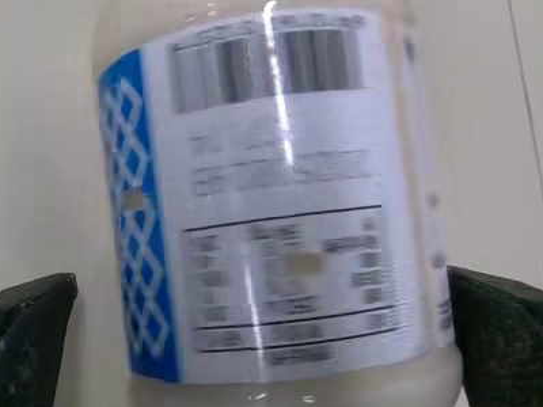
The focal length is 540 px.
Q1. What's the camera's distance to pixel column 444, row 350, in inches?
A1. ~3.1 inches

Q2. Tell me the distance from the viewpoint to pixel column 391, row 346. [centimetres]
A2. ~7.7 centimetres

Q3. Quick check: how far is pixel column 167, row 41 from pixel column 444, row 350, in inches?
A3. ~2.3 inches

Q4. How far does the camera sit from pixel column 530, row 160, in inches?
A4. ~8.6 inches

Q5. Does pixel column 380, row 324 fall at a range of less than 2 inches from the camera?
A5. No

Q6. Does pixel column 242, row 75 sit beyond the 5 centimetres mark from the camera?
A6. Yes

